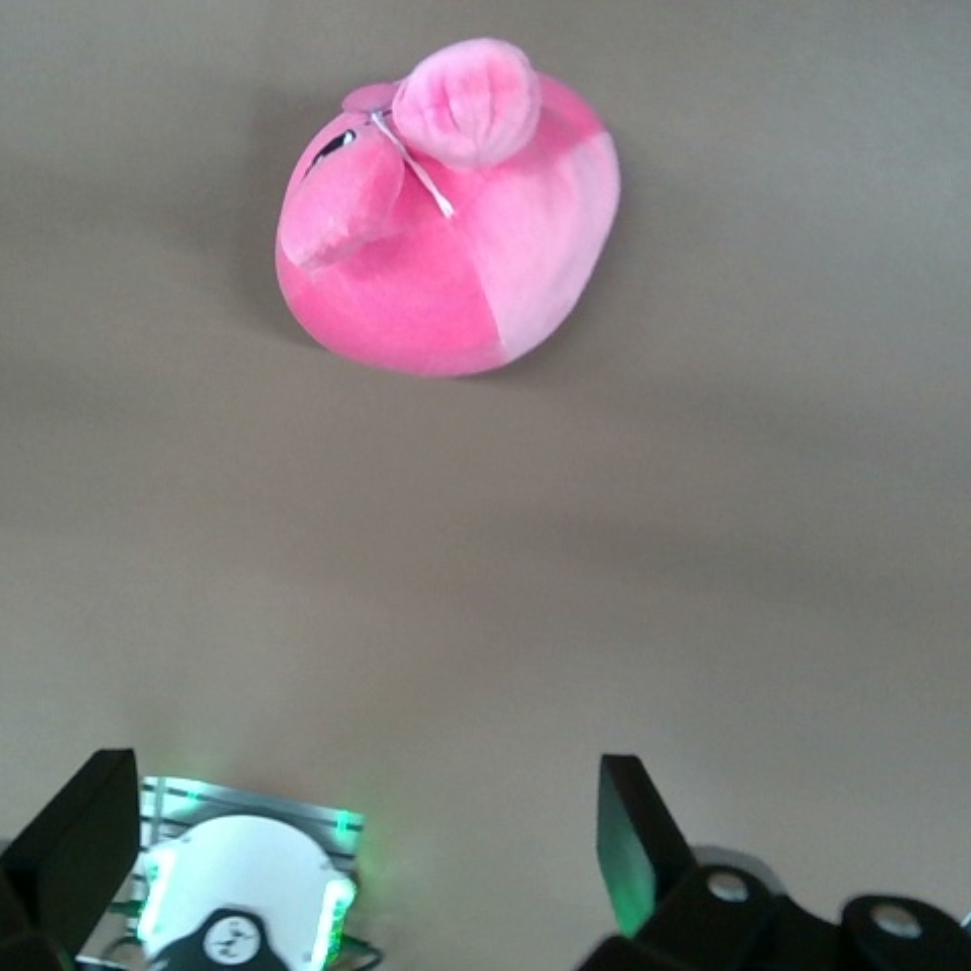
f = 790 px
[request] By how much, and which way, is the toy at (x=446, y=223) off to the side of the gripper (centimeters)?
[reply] right by 1.9 centimeters
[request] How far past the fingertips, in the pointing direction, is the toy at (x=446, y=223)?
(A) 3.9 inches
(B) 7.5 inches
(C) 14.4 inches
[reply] (B) 7.5 inches
